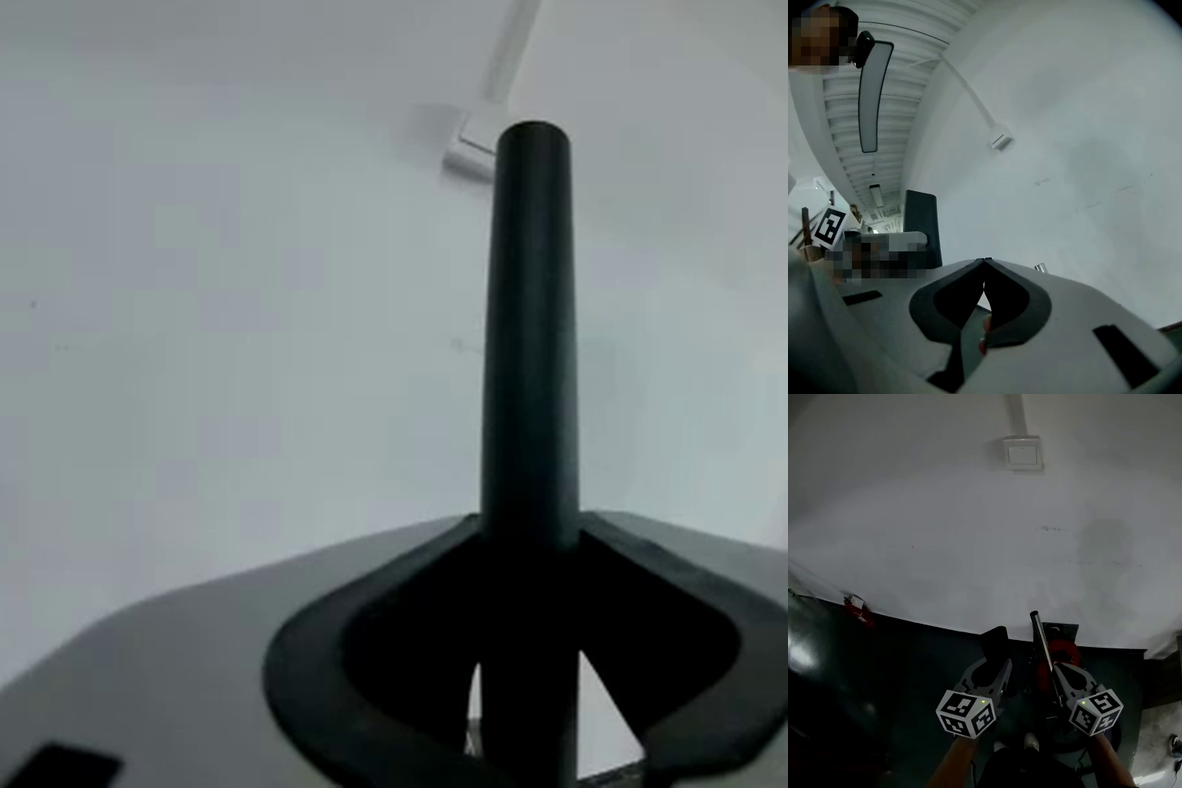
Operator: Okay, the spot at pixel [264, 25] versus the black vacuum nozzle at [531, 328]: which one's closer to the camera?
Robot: black vacuum nozzle at [531, 328]
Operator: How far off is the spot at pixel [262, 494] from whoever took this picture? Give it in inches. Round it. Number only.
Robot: 21
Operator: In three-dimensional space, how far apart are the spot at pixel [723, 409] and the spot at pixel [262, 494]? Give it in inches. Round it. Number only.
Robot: 31
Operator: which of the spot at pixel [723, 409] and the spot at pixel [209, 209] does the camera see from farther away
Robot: spot at pixel [723, 409]
